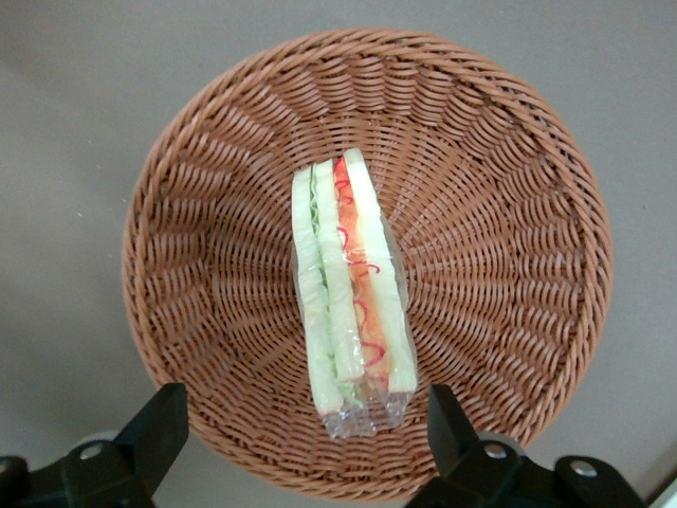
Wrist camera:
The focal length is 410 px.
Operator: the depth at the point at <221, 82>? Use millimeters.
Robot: 228
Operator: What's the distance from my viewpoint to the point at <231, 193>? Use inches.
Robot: 11.2
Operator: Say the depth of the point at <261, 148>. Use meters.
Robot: 0.276
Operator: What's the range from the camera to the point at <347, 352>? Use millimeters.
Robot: 184
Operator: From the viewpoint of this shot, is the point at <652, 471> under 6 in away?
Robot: no
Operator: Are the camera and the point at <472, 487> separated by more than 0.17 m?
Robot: no
